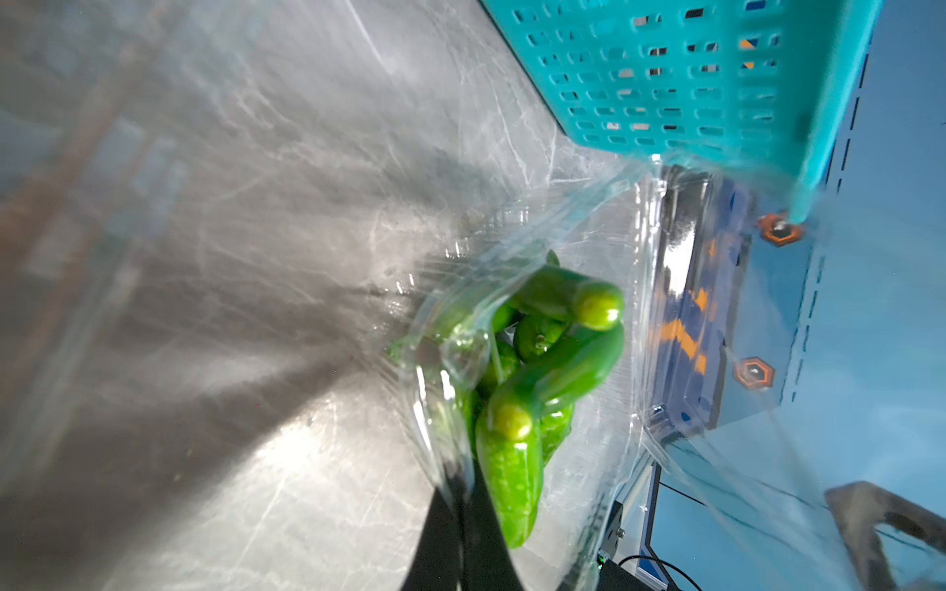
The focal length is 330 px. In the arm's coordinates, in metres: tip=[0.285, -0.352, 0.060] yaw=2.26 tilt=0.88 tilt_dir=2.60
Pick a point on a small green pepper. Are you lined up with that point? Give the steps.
Small green pepper: at (520, 491)
Going straight down, the gripper lands at: (377, 418)
Gap right in the picture ~ 0.006 m
Gap up in the picture ~ 0.001 m
Picture right, in the arm's axes = (cos(yaw), sin(yaw)) = (cos(2.26), sin(2.26)) = (-0.636, 0.772)
Picture up, in the arm's axes = (-sin(yaw), cos(yaw)) = (-0.772, -0.636)
Move = gap right * picture right + gap up * picture up = 0.006 * (-0.636, 0.772) + 0.001 * (-0.772, -0.636) = (-0.005, 0.004) m
Target = tip + move = (0.285, -0.352) + (-0.005, 0.004) = (0.280, -0.348) m
Length of the move = sqrt((-0.005)**2 + 0.004**2) = 0.006 m
Lined up (within 0.02 m)? 0.006 < 0.02, so yes
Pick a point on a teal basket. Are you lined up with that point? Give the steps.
Teal basket: at (724, 81)
Going straight down, the gripper lands at: (377, 418)
Gap right in the picture ~ 0.078 m
Gap up in the picture ~ 0.108 m
Picture right, in the arm's axes = (cos(yaw), sin(yaw)) = (cos(2.26), sin(2.26)) = (-0.636, 0.772)
Picture up, in the arm's axes = (-sin(yaw), cos(yaw)) = (-0.772, -0.636)
Move = gap right * picture right + gap up * picture up = 0.078 * (-0.636, 0.772) + 0.108 * (-0.772, -0.636) = (-0.133, -0.008) m
Target = tip + move = (0.285, -0.352) + (-0.133, -0.008) = (0.152, -0.360) m
Length of the move = sqrt((-0.133)**2 + (-0.008)**2) = 0.133 m
Lined up (within 0.02 m)? 0.133 >= 0.02, so no
